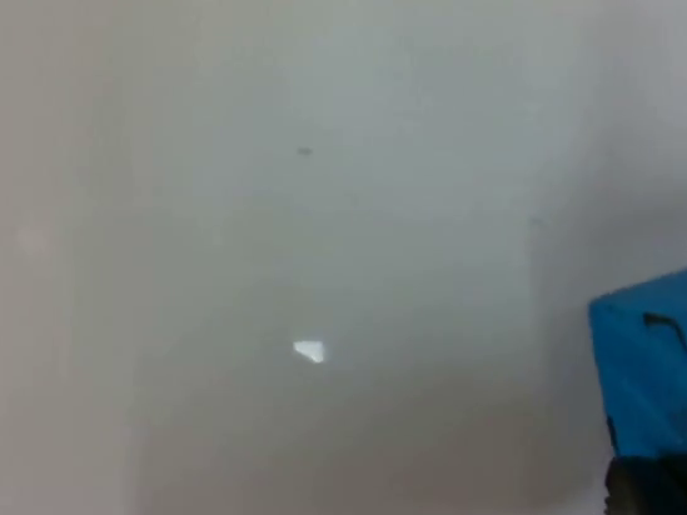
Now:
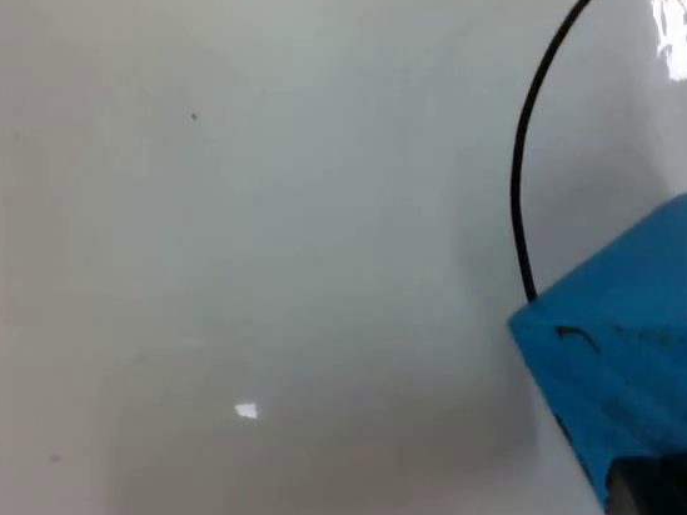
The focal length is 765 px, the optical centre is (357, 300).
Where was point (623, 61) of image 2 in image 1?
out of view
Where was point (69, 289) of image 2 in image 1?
[529, 94]
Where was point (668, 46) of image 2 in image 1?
out of view
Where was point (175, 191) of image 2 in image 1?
[613, 24]
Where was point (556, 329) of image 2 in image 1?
moved
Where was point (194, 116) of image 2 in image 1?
out of view
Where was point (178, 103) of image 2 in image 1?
out of view
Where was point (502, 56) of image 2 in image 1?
out of view
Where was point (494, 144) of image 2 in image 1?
out of view
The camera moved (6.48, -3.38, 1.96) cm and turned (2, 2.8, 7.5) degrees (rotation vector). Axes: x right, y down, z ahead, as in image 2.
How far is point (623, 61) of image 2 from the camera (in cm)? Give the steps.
In image 1: out of view, so can't triangulate
Estimated depth ≈ 17.2 cm
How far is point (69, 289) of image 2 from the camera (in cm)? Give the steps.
In image 1: (529, 94)
Lens distortion: small
Without the rotation = (529, 94) rotated by (-2, -2.8, -7.5) degrees = (463, 106)
Parallax in x = 463 - 69 = 394 px
Pixels from centre = 463 - 357 = 106 px
Depth = (focal length · move right - pixels from centre · move ahead) / parallax = (765 · 6.48 - 106 · 1.96) / 394 = (4957.2 - 207.76) / 394 = 4749.44 / 394 = 12.1 cm
